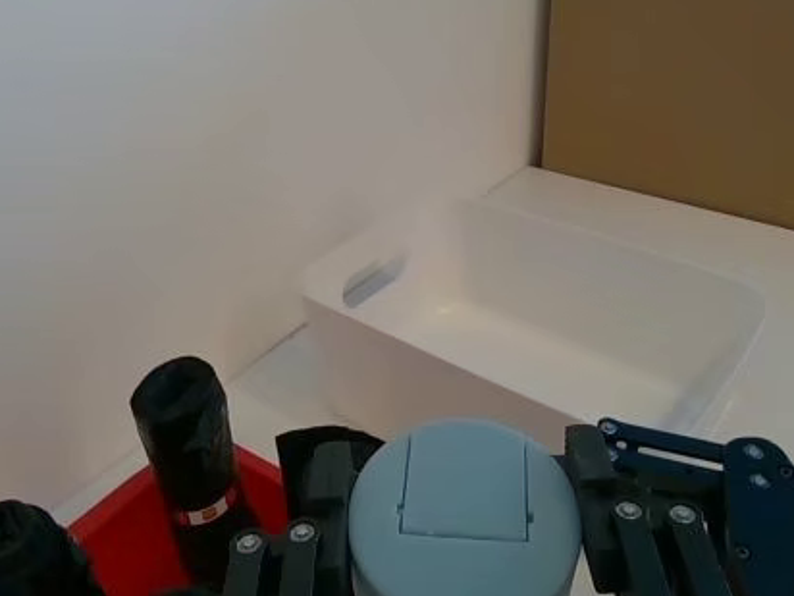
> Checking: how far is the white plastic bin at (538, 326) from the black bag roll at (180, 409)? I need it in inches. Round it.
14 inches
